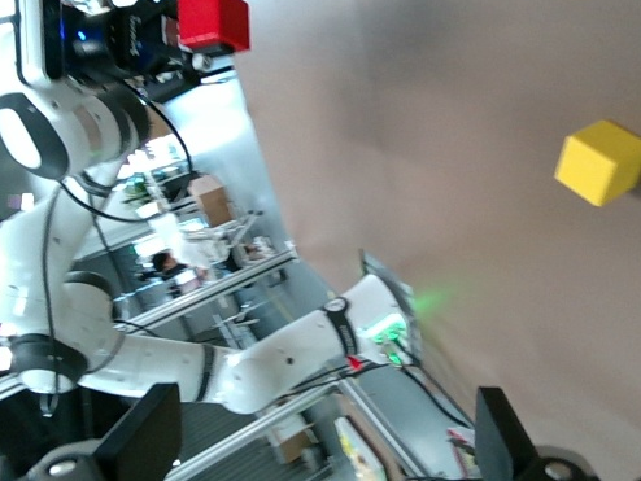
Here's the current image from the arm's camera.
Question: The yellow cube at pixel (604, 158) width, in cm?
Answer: About 7.3 centimeters across.

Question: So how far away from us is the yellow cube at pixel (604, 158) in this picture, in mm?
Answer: I'd say 413 millimeters.

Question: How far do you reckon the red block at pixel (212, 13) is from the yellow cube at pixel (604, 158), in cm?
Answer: About 36.4 centimeters apart.

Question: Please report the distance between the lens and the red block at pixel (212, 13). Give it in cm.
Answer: 45.2 centimeters, roughly.

